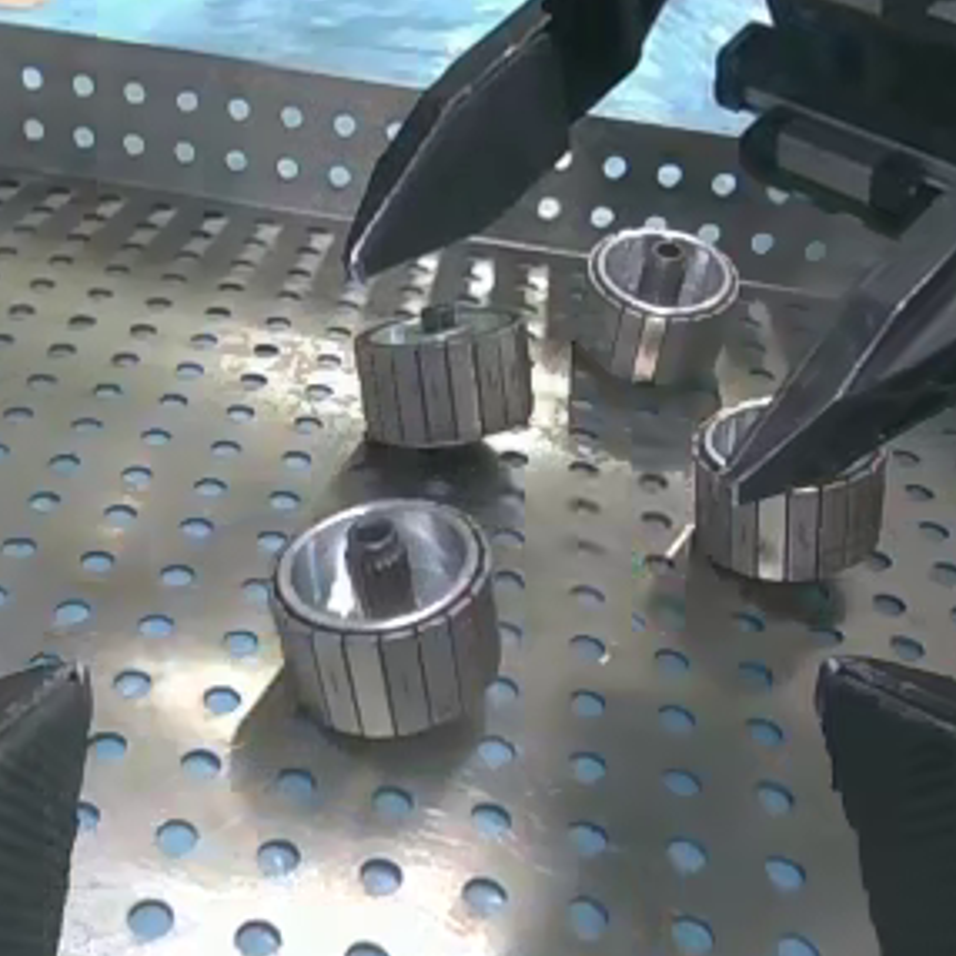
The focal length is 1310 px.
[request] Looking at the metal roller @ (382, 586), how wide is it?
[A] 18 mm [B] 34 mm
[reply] B
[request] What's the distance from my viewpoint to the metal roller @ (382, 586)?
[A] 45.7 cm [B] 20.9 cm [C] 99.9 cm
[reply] B
